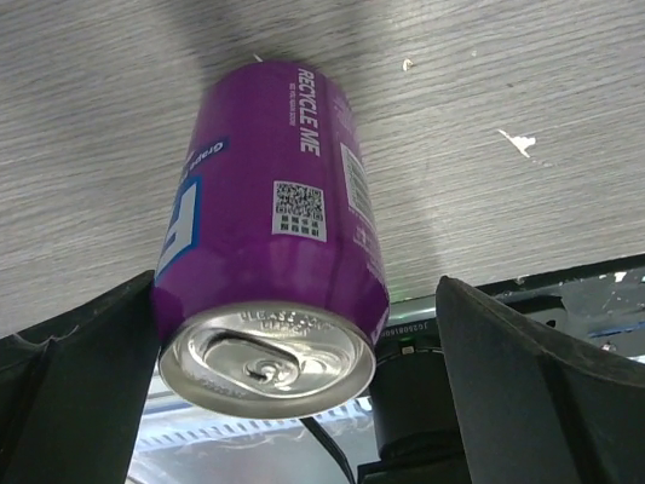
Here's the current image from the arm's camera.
The camera is separated from the spot at pixel (390, 96) by 7.6 inches.
The camera is separated from the spot at pixel (288, 401) by 5.2 inches.
The camera is separated from the spot at pixel (333, 287) by 4.2 inches.
The camera is separated from the spot at pixel (59, 306) by 11.0 inches.
The camera is separated from the spot at pixel (393, 310) by 11.8 inches.
The camera is separated from the spot at pixel (568, 461) by 3.0 inches.
